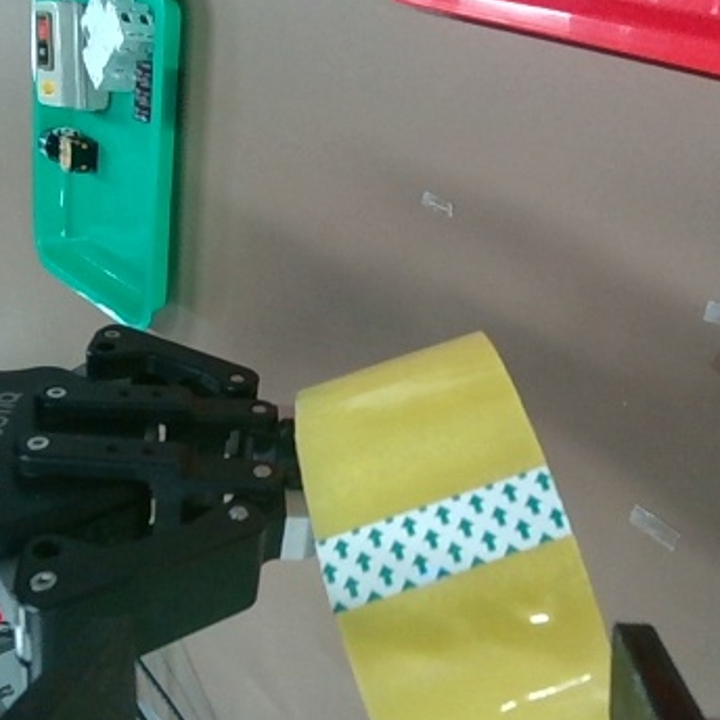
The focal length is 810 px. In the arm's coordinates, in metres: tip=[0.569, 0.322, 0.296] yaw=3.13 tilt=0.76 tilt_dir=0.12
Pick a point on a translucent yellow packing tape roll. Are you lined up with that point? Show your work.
Translucent yellow packing tape roll: pixel (455, 576)
Going straight down, the gripper lands at: (545, 544)
Gap right in the image ≈ -0.016 m
Gap up in the image ≈ -0.008 m
Image right, in the arm's axes = (cos(yaw), sin(yaw)) = (cos(3.13), sin(3.13)) = (-1.000, 0.012)
Image up, in the arm's axes = (-sin(yaw), cos(yaw)) = (-0.012, -1.000)
Move = gap right · image right + gap up · image up = -0.016 · (-1.000, 0.012) + (-0.008) · (-0.012, -1.000) = (0.016, 0.008) m
New position = tip + move = (0.569, 0.322) + (0.016, 0.008) = (0.585, 0.330) m
Distance to move = √(0.016² + 0.008²) = 0.018 m
Lined up (within 0.02 m)? 0.018 < 0.02, so yes
